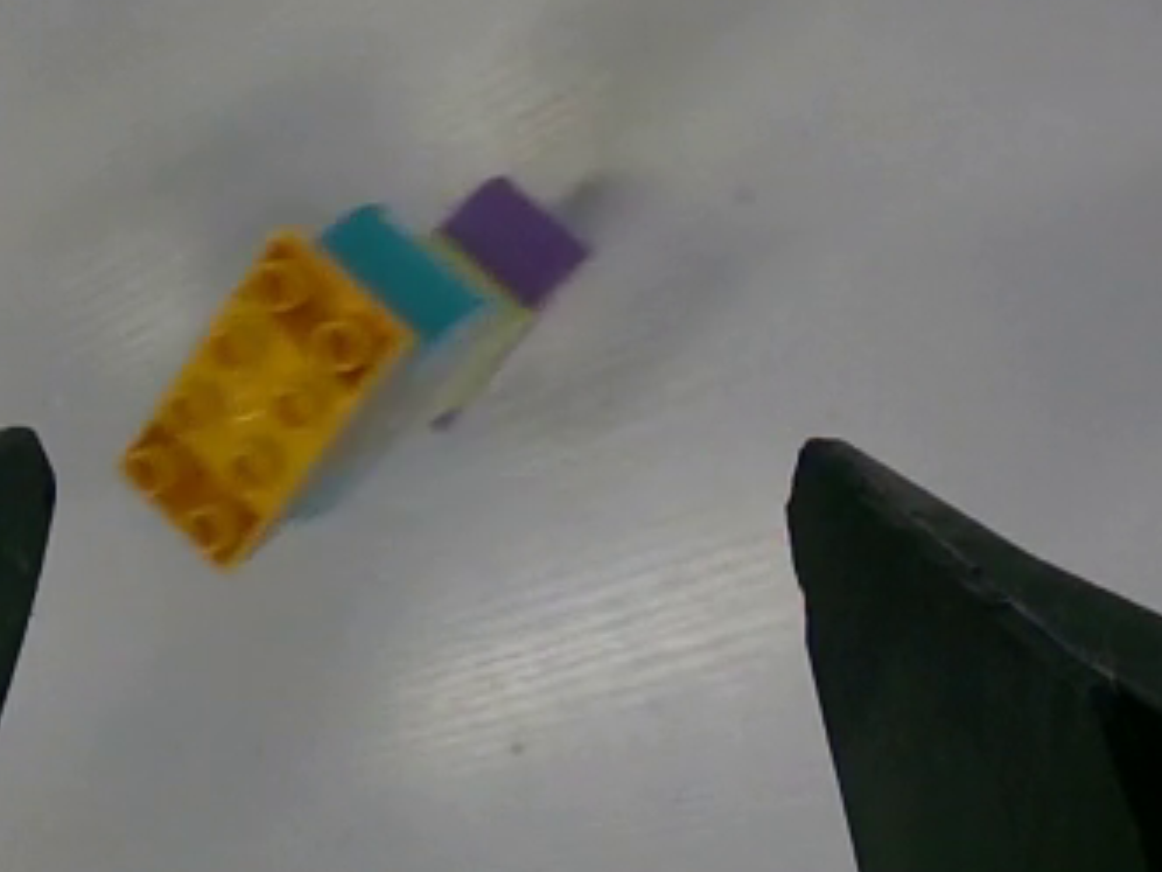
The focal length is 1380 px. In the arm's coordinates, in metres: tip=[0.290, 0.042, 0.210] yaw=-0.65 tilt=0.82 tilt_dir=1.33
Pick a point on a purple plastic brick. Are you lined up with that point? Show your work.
Purple plastic brick: pixel (509, 236)
Going straight down, the gripper lands at: (773, 274)
Offset right in the picture ≈ -0.062 m
Offset up in the picture ≈ 0.008 m
Picture right, in the arm's axes = (cos(yaw), sin(yaw)) = (cos(-0.65), sin(-0.65)) = (0.796, -0.605)
Picture up, in the arm's axes = (-sin(yaw), cos(yaw)) = (0.605, 0.796)
Move = offset right × picture right + offset up × picture up = -0.062 × (0.796, -0.605) + 0.008 × (0.605, 0.796) = (-0.045, 0.044) m
Goal = tip + move = (0.290, 0.042) + (-0.045, 0.044) = (0.245, 0.086) m
Length of the move = √((-0.045)² + 0.044²) = 0.063 m
Lined up (within 0.02 m)? 0.063 ≥ 0.02, so no
